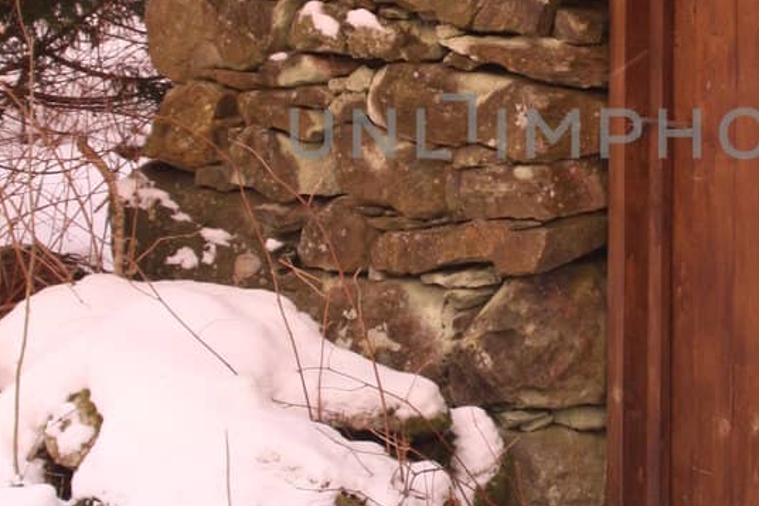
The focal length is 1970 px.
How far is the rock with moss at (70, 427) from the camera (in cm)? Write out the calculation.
Edges: (89, 391), (38, 459)
Real size ≈ 25.6 cm
Size in pixels = √((89 − 38)² + (459 − 391)²) = 85 px
Distance from the camera = focal length × real size / size in pixels = 1970 × 25.6 / 85 = 593.3 cm
